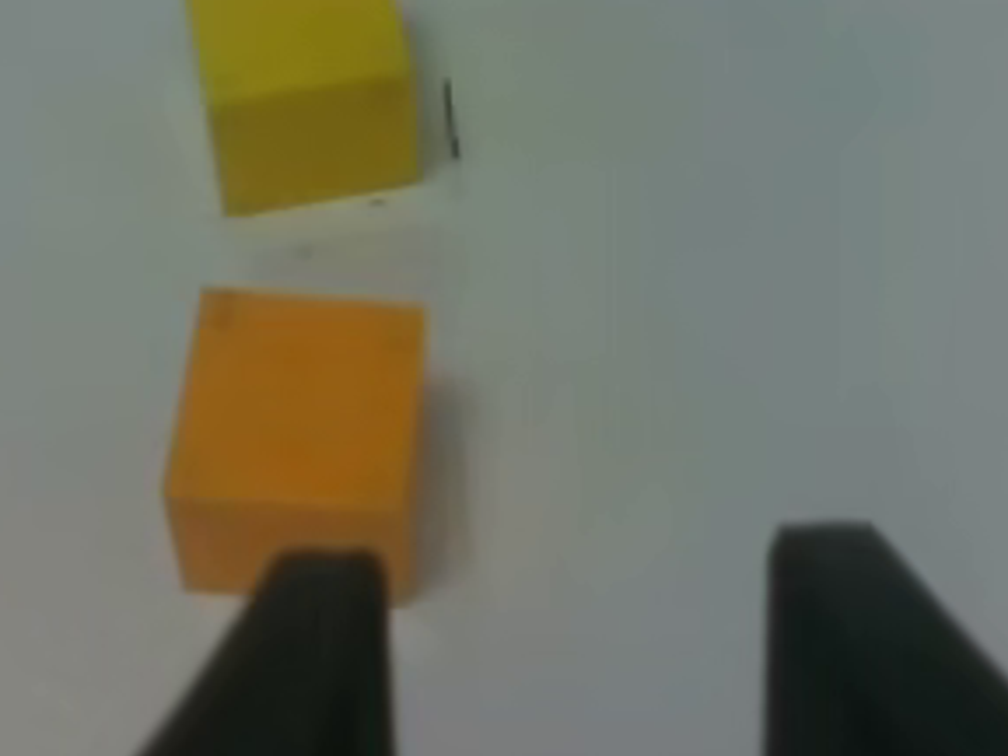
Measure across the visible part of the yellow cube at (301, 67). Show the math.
Actual size ≈ 4.0 cm
Edges: (201, 86), (407, 48)
Size in the image = √((407 - 201)² + (86 - 48)²) = 209 px
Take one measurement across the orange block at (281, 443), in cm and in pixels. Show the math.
Actual size ≈ 4.1 cm
Edges: (178, 439), (419, 450)
Size in the image = √((419 - 178)² + (450 - 439)²) = 241 px
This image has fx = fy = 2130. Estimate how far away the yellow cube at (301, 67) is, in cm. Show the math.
Distance = focal length × actual size / size in the image = 2130 × 4.0 / 209 = 40.8 cm
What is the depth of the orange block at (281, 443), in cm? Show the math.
Distance = focal length × actual size / size in the image = 2130 × 4.1 / 241 = 36.2 cm
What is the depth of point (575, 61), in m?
0.461
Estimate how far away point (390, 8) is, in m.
0.418
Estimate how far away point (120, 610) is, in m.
0.379
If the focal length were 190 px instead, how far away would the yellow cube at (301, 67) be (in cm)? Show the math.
Distance = focal length × actual size / size in the image = 190 × 4.0 / 209 = 3.6 cm
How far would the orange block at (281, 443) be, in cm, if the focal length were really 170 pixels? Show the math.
Distance = focal length × actual size / size in the image = 170 × 4.1 / 241 = 2.9 cm
